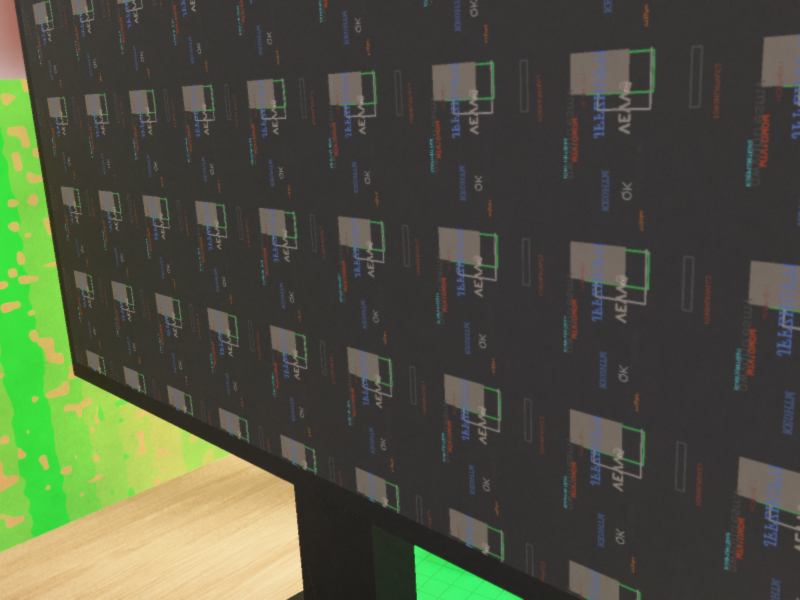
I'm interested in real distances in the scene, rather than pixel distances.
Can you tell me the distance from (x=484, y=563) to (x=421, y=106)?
16.0 cm

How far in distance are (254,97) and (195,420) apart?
0.182m

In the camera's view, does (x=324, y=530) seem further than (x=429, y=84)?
Yes

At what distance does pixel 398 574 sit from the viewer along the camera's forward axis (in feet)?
1.193

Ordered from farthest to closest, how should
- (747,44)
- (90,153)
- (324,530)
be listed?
(90,153), (324,530), (747,44)

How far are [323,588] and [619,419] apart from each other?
0.210m

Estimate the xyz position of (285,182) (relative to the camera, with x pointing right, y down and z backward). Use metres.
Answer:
(-0.046, -0.047, -0.322)

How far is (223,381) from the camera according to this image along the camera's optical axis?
0.392m

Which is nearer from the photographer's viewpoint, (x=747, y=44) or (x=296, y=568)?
(x=747, y=44)

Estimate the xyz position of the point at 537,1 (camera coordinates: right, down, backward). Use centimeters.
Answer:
(3.8, -8.2, -22.2)

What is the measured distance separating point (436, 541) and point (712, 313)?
147 mm

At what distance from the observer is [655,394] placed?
222 millimetres

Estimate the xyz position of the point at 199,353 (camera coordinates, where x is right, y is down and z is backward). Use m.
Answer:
(-0.101, 0.027, -0.403)

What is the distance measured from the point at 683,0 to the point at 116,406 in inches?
24.70

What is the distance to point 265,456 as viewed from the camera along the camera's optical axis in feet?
1.245

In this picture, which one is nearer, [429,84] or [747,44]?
[747,44]

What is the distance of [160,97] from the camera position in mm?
378

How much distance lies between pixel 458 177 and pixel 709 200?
0.083 metres

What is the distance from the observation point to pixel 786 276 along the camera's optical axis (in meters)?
0.190

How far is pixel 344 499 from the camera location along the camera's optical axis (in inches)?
13.39

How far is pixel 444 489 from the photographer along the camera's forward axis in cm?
29.3

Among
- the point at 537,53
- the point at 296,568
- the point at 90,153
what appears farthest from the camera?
the point at 296,568

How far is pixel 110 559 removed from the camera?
1.885 feet
